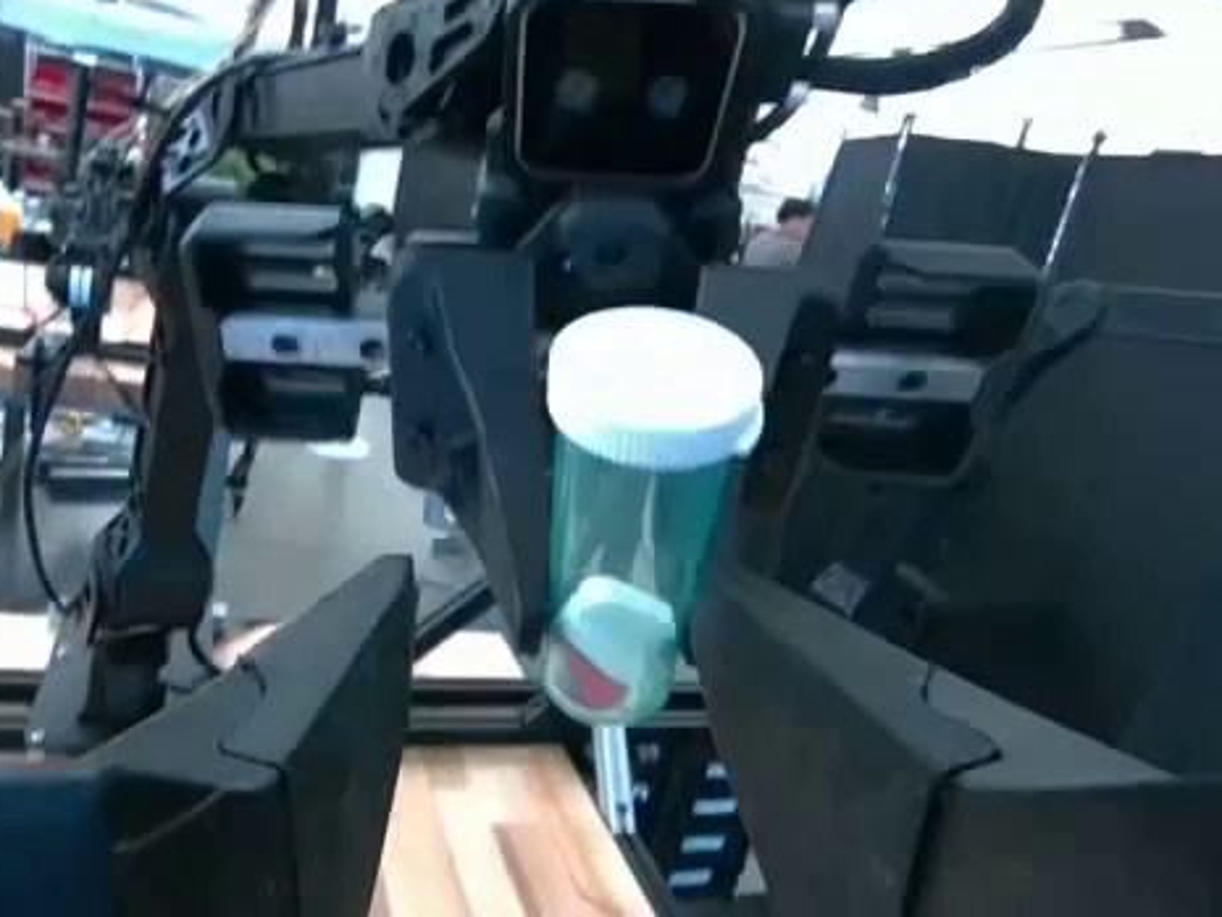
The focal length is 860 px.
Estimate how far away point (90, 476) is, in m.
2.491
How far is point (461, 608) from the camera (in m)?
0.680
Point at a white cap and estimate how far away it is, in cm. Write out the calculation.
Pixel: (653, 387)
Edges: (547, 388), (760, 388)
Size in pixels = 760 − 547 = 213 px
Actual size ≈ 2.5 cm
Depth = focal length × actual size / size in pixels = 860 × 2.5 / 213 = 10.1 cm
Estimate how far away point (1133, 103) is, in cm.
361.3
